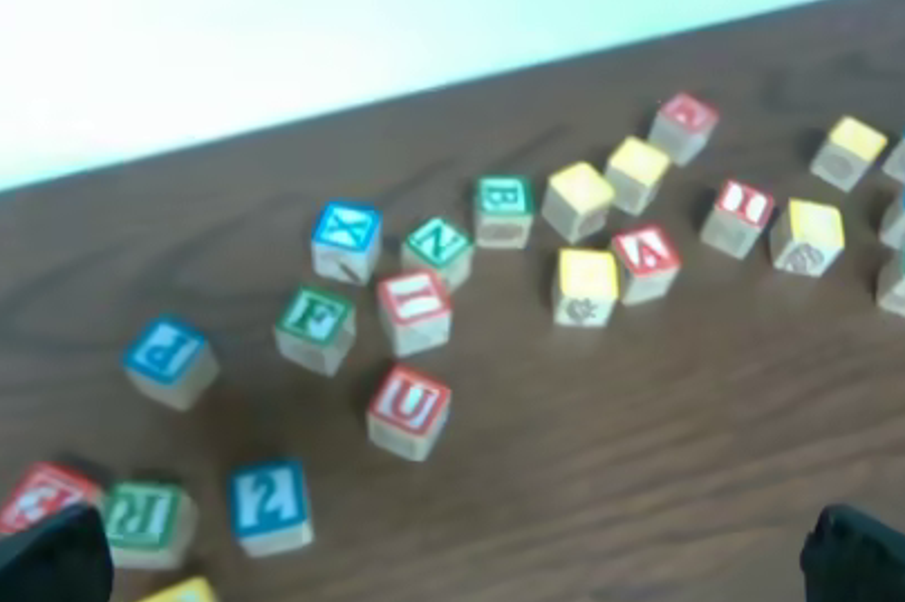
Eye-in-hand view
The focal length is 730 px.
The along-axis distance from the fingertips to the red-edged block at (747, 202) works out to 34.0 centimeters.
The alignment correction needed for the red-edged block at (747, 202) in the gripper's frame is 17.5 centimeters right and 7.0 centimeters down.
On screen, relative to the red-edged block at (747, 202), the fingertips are lower.
